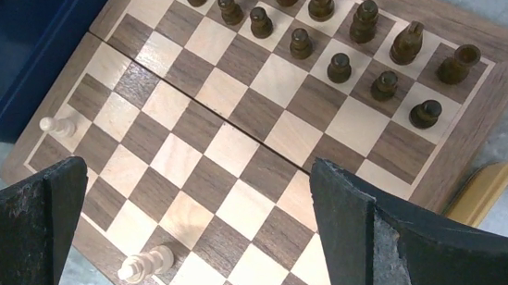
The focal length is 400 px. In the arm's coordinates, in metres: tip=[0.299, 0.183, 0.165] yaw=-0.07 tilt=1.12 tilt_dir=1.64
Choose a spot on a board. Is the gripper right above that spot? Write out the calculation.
Board: pixel (206, 114)
Going straight down, the gripper lands at: (259, 188)
Gap right in the image ≈ -0.037 m
Gap up in the image ≈ 0.054 m
Image right, in the arm's axes = (cos(yaw), sin(yaw)) = (cos(-0.07), sin(-0.07)) = (0.998, -0.070)
Image up, in the arm's axes = (-sin(yaw), cos(yaw)) = (0.070, 0.998)
Move = gap right × image right + gap up × image up = -0.037 × (0.998, -0.070) + 0.054 × (0.070, 0.998) = (-0.033, 0.056) m
Goal = tip + move = (0.299, 0.183) + (-0.033, 0.056) = (0.266, 0.239) m
Distance to move = √((-0.033)² + 0.056²) = 0.065 m
Lined up (within 0.02 m)? 0.065 ≥ 0.02, so no
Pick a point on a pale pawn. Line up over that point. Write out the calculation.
Pale pawn: pixel (59, 126)
Going straight down, the gripper lands at: (259, 188)
Gap right in the image ≈ -0.150 m
Gap up in the image ≈ 0.048 m
Image right, in the arm's axes = (cos(yaw), sin(yaw)) = (cos(-0.07), sin(-0.07)) = (0.998, -0.070)
Image up, in the arm's axes = (-sin(yaw), cos(yaw)) = (0.070, 0.998)
Move = gap right × image right + gap up × image up = -0.150 × (0.998, -0.070) + 0.048 × (0.070, 0.998) = (-0.146, 0.058) m
Goal = tip + move = (0.299, 0.183) + (-0.146, 0.058) = (0.153, 0.241) m
Distance to move = √((-0.146)² + 0.058²) = 0.157 m
Lined up before the move (within 0.02 m)? 0.157 ≥ 0.02, so no
